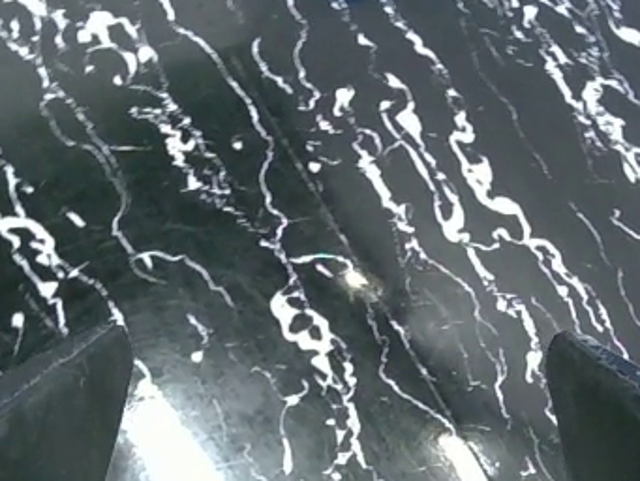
(1) Depth to the surface at (196, 205), please.
a: 22.3 cm b: 6.5 cm c: 12.0 cm d: 41.3 cm
Solution: d
(2) Judging from the image, how far is the surface at (196, 205) from the surface at (32, 168)?
a: 26.2 cm b: 15.0 cm c: 8.7 cm
Solution: c
(3) depth of the surface at (233, 23)
a: 67.0 cm b: 45.6 cm c: 98.4 cm d: 31.0 cm
Solution: b
(4) camera to the surface at (32, 168) distance pls
a: 19.2 cm b: 38.5 cm c: 76.9 cm d: 9.6 cm
Solution: b
(5) In three-dimensional space, how far apart are the surface at (55, 254) and the surface at (130, 168)?
a: 6.3 cm b: 4.2 cm
Solution: a
(6) Does the surface at (55, 254) sit beyond the 20 cm mark from the camera?
a: No b: Yes
Solution: b
(7) What is the distance between the camera and the surface at (130, 168)?
a: 13.9 cm b: 40.4 cm c: 28.3 cm d: 19.8 cm
Solution: b
(8) Measured from the camera, is the surface at (490, 431) farther than the surface at (12, 468)?
a: Yes b: No
Solution: a
